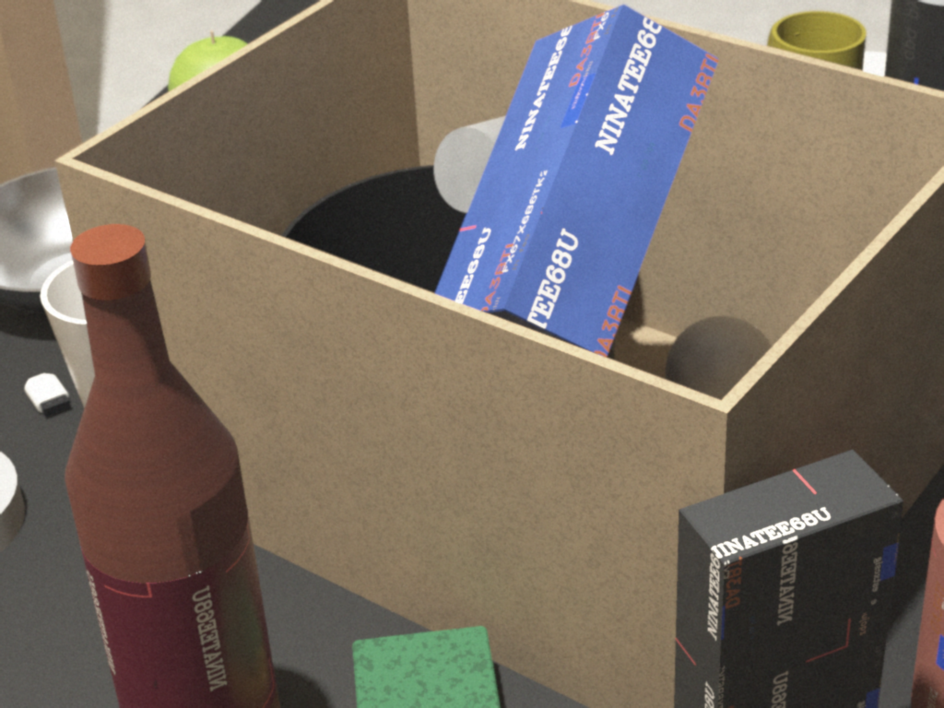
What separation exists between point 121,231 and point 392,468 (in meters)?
0.230

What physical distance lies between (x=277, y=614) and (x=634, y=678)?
211 mm

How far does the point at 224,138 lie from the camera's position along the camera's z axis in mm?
1044

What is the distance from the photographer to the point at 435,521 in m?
0.911

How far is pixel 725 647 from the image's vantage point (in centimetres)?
76.5

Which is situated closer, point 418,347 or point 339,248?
point 418,347

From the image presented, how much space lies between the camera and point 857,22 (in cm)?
129.4

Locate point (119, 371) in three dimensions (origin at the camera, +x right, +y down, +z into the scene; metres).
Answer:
(-0.146, 0.007, 0.746)

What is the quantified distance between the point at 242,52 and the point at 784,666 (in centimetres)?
47.9

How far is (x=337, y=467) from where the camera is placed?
93.7cm

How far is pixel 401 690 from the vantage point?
89.0 centimetres

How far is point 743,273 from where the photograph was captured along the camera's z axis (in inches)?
43.25

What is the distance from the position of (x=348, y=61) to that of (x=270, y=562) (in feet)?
1.043

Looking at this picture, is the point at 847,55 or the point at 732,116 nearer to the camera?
the point at 732,116

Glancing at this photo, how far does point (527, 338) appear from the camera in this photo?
0.799 metres

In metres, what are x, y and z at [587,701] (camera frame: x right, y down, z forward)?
(0.058, 0.175, 0.913)

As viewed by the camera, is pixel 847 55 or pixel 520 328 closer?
pixel 520 328
